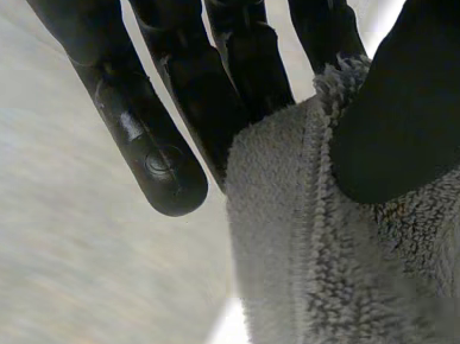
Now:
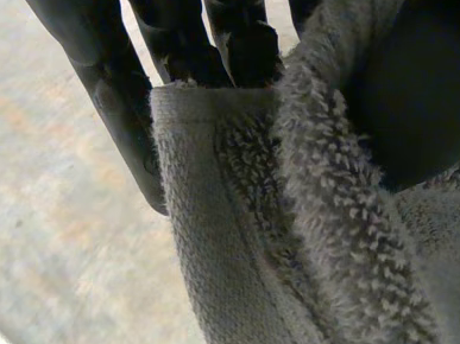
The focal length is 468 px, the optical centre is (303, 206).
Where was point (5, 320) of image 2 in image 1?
out of view
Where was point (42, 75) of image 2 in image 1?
out of view
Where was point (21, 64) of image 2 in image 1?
out of view
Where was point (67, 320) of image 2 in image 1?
out of view
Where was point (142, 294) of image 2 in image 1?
out of view
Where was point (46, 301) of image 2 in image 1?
out of view
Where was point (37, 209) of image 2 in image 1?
out of view
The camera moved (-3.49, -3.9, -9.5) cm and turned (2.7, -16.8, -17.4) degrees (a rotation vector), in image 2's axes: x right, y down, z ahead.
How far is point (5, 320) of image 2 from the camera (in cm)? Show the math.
Same point in image 1: out of view, so can't triangulate
Depth by eye ≈ 67.1 cm
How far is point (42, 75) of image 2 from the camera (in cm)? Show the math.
Same point in image 1: out of view, so can't triangulate
Depth by eye ≈ 67.3 cm
